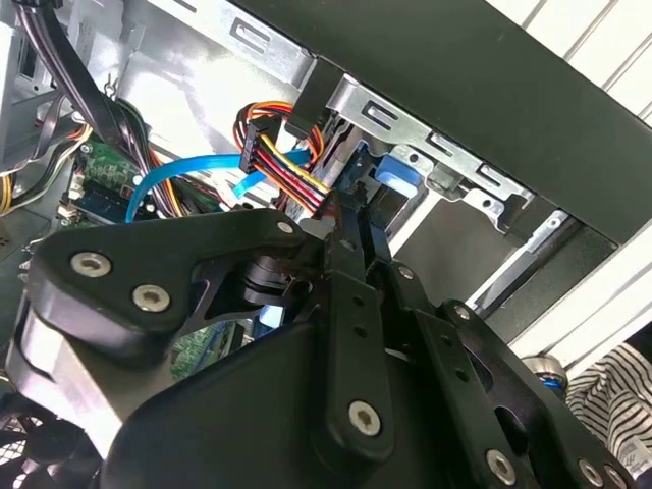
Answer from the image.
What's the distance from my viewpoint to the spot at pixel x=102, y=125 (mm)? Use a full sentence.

Along the camera's viewing axis, the spot at pixel x=102, y=125 is 190mm out.

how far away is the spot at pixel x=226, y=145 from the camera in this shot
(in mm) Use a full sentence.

The depth of the spot at pixel x=226, y=145 is 313mm.

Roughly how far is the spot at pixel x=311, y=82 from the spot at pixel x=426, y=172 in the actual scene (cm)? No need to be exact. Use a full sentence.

The vector from the spot at pixel x=311, y=82 to the spot at pixel x=426, y=172 has a length of 6cm.

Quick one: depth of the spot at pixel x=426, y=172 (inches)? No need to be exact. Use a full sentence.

From the lens, the spot at pixel x=426, y=172 is about 6in away.

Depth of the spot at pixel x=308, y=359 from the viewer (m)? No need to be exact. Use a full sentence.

From where the picture was taken, the spot at pixel x=308, y=359 is about 0.08m away.

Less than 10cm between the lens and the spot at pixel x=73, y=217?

no

